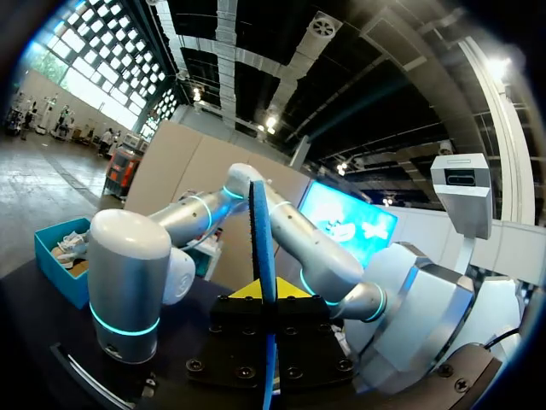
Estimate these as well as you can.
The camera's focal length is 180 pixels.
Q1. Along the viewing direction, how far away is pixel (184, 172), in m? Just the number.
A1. 2.196

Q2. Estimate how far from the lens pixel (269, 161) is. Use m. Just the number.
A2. 2.216

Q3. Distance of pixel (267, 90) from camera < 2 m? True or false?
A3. false

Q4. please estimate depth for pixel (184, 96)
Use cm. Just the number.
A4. 681.9

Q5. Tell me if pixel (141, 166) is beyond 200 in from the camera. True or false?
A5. false

